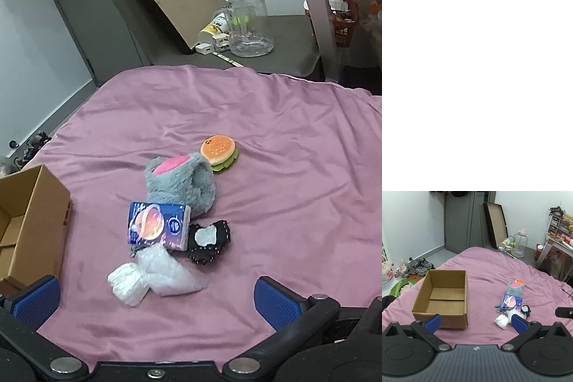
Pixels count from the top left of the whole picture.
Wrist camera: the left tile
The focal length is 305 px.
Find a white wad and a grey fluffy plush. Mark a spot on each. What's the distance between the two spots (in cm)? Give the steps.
White wad: pixel (127, 284), depth ≈ 33.8 cm
Grey fluffy plush: pixel (182, 183), depth ≈ 36.0 cm
Gap across the image ≈ 13.3 cm
Depth gap = 36.0 − 33.8 = 2.2 cm
Distance = √(gap across the image² + depth gap²) = √(13.3² + 2.2²) = 13.5 cm
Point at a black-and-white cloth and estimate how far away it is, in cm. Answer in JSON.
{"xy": [208, 239], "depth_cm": 34.4}
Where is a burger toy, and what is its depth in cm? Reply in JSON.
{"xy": [219, 150], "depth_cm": 43.3}
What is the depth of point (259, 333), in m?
0.276
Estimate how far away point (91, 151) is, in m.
0.580
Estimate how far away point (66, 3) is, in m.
1.358
